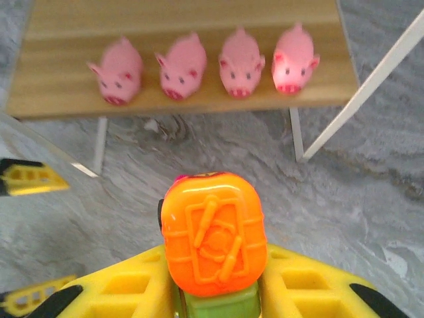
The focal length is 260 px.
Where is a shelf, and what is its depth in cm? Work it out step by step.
Position in the image: (186, 19)
Opposite edges: (17, 59), (351, 59)
Size in pixels = 351 - 17 = 334 px
Actual size ≈ 28.9 cm
Distance = focal length × actual size / size in pixels = 260 × 28.9 / 334 = 22.5 cm
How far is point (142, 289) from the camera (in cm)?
7.1
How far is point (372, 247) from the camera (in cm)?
31.6
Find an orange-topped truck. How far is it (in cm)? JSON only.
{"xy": [216, 241], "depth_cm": 6.5}
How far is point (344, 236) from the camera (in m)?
0.321
